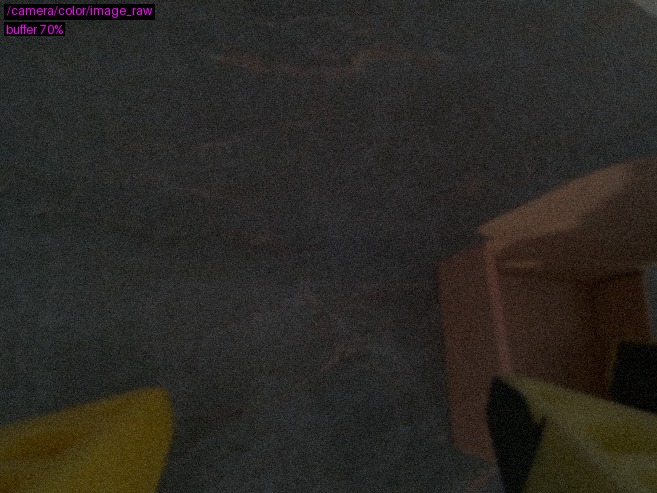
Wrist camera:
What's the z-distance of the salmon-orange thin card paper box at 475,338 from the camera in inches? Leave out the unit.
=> 8.1
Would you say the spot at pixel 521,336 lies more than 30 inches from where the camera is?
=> no
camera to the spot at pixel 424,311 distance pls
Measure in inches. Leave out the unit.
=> 9.1
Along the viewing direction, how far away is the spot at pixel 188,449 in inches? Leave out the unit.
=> 6.3
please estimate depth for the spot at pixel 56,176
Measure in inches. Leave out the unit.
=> 6.5
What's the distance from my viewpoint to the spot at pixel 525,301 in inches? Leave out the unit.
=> 10.3
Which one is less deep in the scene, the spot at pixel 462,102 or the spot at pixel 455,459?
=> spot at pixel 455,459
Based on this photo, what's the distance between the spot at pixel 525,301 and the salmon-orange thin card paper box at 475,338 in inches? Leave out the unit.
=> 3.1
